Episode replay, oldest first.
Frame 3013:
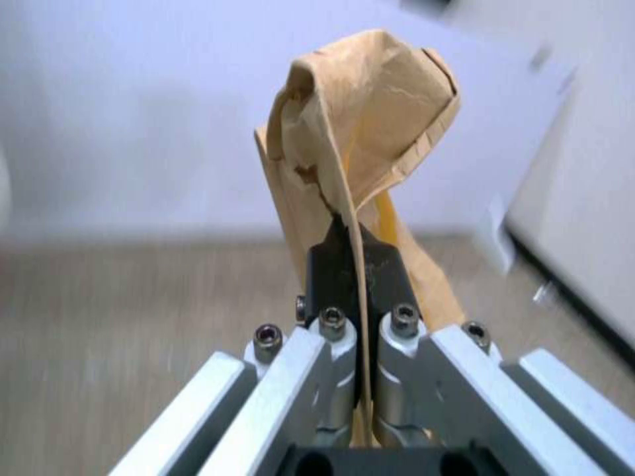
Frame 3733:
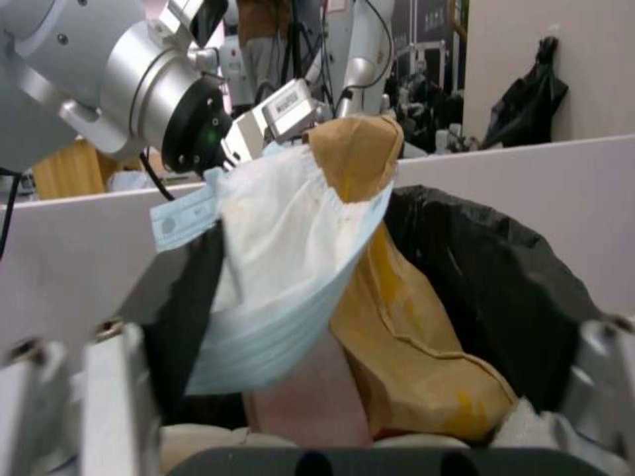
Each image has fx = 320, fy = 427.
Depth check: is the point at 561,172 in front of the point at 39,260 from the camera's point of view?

No

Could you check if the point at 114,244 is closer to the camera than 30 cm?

No

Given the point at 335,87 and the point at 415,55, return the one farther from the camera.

The point at 415,55

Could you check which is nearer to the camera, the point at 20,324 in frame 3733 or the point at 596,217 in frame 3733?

The point at 20,324 in frame 3733

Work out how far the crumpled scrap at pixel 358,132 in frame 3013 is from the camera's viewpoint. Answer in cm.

About 14.1 cm

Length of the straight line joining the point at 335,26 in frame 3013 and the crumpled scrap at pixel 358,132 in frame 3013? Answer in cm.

About 46.5 cm

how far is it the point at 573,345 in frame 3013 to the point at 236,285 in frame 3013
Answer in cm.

About 79.0 cm

